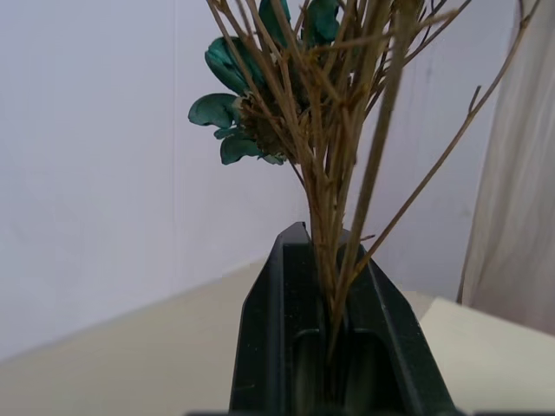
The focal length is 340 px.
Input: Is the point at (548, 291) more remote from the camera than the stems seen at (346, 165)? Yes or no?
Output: yes
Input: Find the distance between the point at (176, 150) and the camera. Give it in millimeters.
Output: around 595 millimeters
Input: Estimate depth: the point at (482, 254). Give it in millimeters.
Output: around 1051 millimeters
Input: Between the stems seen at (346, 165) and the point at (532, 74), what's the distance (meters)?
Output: around 1.11 meters
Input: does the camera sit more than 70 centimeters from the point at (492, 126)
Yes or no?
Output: yes
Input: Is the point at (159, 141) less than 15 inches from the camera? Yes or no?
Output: no
